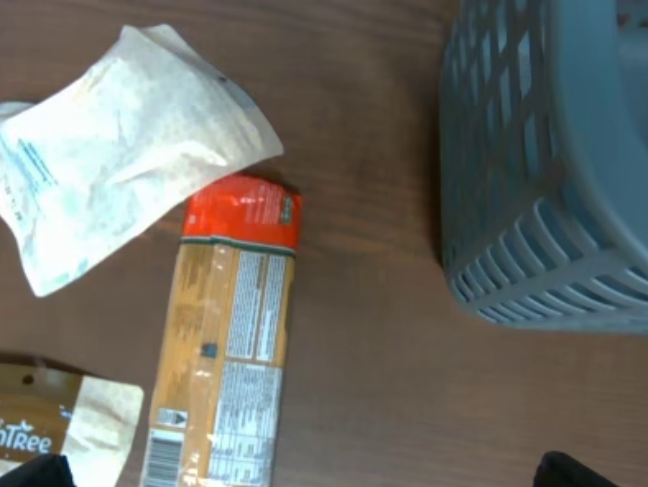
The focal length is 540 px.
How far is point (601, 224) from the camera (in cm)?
13.3
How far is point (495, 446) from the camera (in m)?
0.38
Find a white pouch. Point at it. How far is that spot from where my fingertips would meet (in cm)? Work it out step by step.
Where the fingertips would meet: at (281, 485), depth ≈ 9.5 cm
White pouch: at (97, 157), depth ≈ 38.2 cm
Ahead = object depth − fingertip depth = 38.2 − 9.5 = 28.7 cm
Right of the fingertips ≈ -13.5 cm
Down from the fingertips ≈ -13.4 cm
Distance = √(ahead² + right² + down²) = √(28.7² + (-13.5)² + (-13.4)²) = 34.4 cm
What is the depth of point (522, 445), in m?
0.38
